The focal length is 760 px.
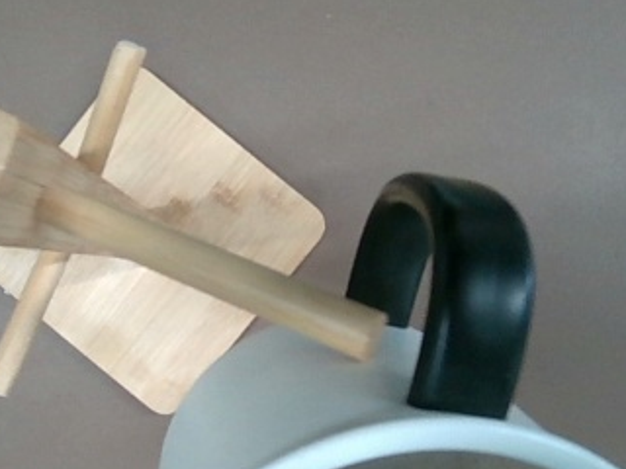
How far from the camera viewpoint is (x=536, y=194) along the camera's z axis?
1.629 ft

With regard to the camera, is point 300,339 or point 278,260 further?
point 278,260

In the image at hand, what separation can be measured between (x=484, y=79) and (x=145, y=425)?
30.1 centimetres

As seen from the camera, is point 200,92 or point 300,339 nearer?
point 300,339

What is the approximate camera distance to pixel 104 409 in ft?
1.521

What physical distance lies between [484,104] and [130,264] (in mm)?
239

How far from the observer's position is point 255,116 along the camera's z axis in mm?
481

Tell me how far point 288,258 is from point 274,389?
0.335 meters

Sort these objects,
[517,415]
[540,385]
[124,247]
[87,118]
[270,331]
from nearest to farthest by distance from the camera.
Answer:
[517,415] → [124,247] → [270,331] → [87,118] → [540,385]

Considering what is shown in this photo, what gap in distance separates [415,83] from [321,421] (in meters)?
0.399

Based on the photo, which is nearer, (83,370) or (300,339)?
(300,339)

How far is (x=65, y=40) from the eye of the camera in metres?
0.470

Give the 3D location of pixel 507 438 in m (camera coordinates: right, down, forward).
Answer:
(0.028, 0.030, 0.113)

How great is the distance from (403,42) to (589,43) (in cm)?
11.3

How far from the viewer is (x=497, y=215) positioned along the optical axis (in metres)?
0.122

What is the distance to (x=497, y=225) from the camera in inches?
4.75

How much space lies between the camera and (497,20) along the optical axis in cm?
49.8

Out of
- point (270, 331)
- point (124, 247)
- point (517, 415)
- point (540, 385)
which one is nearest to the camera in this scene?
point (517, 415)

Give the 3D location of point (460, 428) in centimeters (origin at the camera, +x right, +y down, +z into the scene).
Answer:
(2.1, 2.8, 11.1)

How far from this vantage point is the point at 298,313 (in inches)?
5.64

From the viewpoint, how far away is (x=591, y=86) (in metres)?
0.502

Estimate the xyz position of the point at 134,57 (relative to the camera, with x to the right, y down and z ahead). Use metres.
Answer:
(-0.058, -0.057, 0.247)

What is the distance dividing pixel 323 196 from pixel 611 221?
0.583 ft
